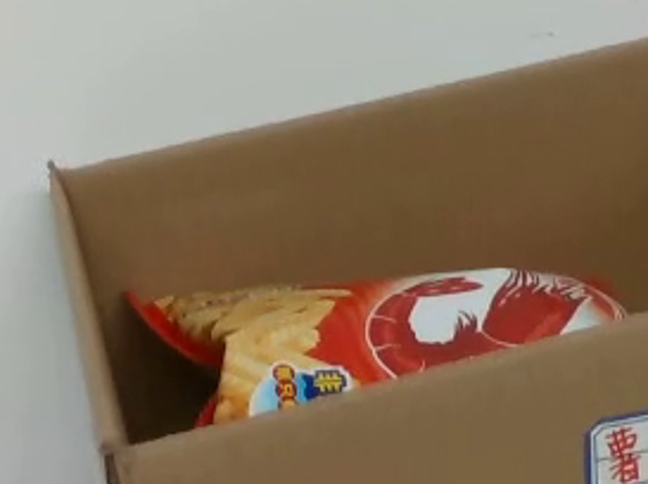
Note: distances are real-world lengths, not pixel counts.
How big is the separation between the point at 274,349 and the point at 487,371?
137mm

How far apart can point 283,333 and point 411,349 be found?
1.84 inches

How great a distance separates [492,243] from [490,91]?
6.6 centimetres

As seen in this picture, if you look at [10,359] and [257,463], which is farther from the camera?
[10,359]

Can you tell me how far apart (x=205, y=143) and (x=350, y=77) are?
0.229 feet

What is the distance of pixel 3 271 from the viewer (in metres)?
0.592

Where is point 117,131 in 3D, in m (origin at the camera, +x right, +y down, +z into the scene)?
(-0.083, -0.044, 0.576)

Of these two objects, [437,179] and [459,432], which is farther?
[437,179]

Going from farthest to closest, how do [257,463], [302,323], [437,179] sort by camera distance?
1. [437,179]
2. [302,323]
3. [257,463]

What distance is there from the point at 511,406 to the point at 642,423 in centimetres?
4.2

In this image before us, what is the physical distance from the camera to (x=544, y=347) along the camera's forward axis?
1.261 feet

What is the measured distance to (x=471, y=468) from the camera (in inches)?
15.45

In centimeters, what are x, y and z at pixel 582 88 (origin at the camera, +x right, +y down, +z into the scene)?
(10.5, -6.2, 58.0)

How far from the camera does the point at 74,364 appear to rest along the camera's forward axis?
2.028 ft

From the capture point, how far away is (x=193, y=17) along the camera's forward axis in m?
0.564

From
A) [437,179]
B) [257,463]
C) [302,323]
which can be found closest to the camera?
[257,463]

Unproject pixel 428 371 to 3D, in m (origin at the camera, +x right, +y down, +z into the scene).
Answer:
(0.028, 0.035, 0.381)

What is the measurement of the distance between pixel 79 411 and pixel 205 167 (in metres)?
0.141

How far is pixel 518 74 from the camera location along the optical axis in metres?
0.575

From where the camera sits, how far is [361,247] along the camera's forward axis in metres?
0.584

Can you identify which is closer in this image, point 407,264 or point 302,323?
point 302,323

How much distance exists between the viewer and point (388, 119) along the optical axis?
0.566 metres

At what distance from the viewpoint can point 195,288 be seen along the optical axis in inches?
22.67
